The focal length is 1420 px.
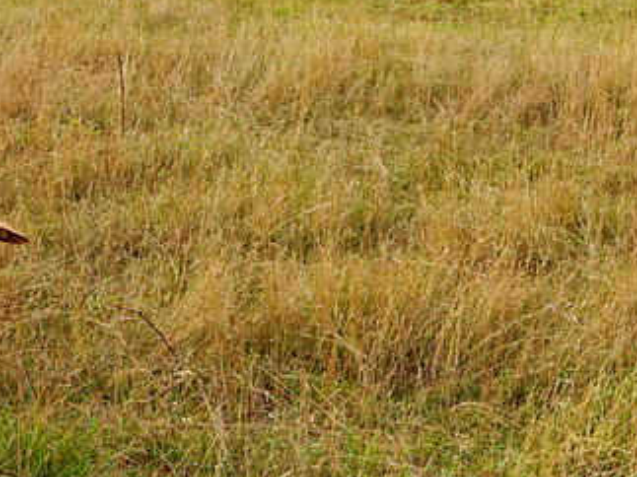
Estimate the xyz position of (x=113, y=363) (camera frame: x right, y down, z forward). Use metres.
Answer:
(-0.73, 0.44, 5.03)

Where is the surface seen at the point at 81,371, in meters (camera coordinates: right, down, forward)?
(-0.83, 0.46, 4.96)

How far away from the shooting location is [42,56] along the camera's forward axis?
8803 mm

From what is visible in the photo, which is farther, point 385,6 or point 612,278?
point 385,6

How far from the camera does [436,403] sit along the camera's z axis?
193 inches

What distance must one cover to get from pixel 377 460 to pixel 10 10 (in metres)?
6.80

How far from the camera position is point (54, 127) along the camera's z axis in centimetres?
740

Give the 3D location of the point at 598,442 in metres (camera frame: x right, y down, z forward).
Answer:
(0.87, 0.63, 4.48)

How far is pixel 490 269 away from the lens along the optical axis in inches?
225

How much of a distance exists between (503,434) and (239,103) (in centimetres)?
377

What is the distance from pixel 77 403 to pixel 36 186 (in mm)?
2004

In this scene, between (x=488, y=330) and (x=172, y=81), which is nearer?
(x=488, y=330)

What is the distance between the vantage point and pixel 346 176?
22.8 ft

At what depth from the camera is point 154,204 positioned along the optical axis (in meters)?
6.38

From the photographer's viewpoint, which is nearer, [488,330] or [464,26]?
[488,330]

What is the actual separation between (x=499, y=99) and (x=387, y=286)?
3.05 meters

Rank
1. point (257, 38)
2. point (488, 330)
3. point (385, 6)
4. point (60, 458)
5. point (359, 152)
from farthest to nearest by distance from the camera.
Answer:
point (385, 6) > point (257, 38) > point (359, 152) > point (488, 330) > point (60, 458)

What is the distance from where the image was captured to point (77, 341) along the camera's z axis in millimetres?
5080

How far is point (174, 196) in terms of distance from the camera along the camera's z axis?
21.2 ft

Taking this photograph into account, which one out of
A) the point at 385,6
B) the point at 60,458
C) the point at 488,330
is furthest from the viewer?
the point at 385,6

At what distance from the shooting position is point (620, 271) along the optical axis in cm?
578

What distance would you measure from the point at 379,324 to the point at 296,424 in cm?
67

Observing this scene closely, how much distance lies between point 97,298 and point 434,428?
5.03ft
